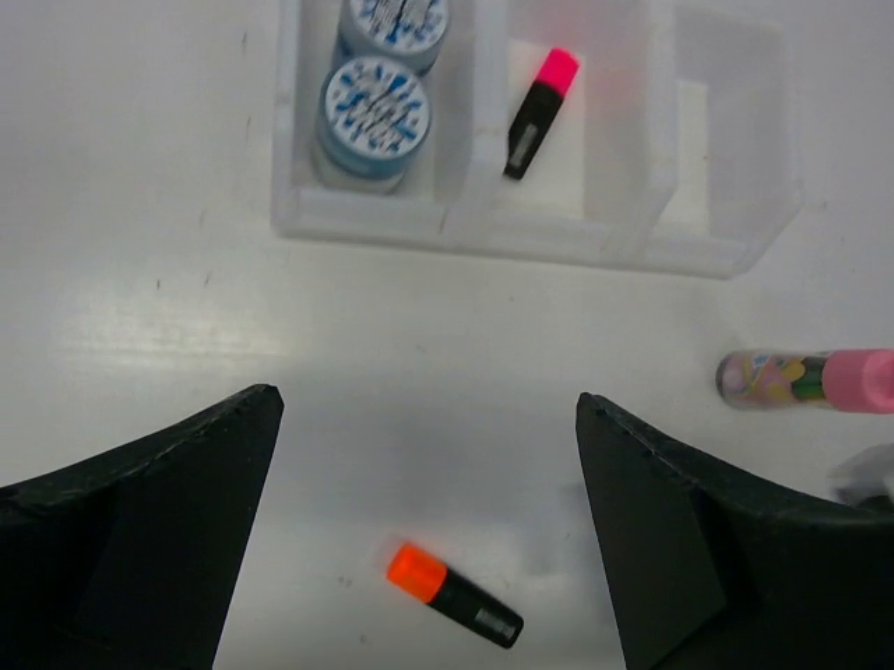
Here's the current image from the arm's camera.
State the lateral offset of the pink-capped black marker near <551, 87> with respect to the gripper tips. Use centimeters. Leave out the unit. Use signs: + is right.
7.9
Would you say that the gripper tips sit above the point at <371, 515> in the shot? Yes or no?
yes
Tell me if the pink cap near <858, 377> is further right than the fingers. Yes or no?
yes
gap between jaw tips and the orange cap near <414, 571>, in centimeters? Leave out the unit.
24.3
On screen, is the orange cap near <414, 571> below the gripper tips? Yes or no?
yes
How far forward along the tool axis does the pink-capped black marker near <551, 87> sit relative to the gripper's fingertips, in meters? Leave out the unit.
0.315
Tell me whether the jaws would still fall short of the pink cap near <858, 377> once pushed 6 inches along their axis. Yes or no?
no
